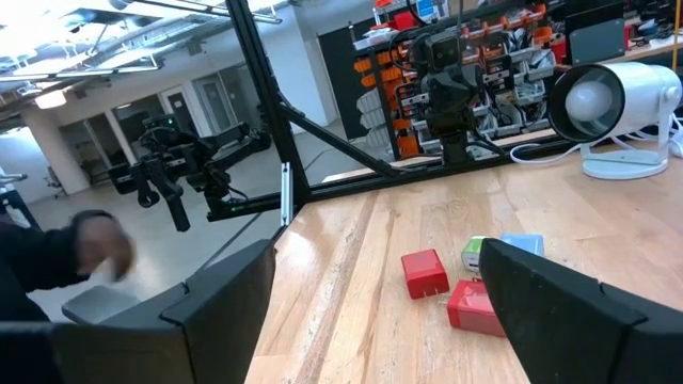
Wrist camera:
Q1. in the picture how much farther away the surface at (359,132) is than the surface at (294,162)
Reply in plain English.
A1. Estimated 3478 millimetres.

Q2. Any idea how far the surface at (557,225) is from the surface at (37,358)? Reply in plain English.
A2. I'd say 510 millimetres.

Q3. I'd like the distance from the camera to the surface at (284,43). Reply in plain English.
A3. I'd estimate 5062 millimetres.

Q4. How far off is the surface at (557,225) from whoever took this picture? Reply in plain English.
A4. Roughly 441 millimetres.

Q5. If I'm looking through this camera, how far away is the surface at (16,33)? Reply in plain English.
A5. It's about 4017 millimetres away.

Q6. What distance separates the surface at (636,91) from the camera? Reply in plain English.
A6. The camera is 439 millimetres from the surface at (636,91).

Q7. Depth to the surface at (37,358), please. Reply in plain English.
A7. Roughly 35 millimetres.

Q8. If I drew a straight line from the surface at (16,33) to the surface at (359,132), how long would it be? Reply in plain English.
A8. Straight line: 4186 millimetres.

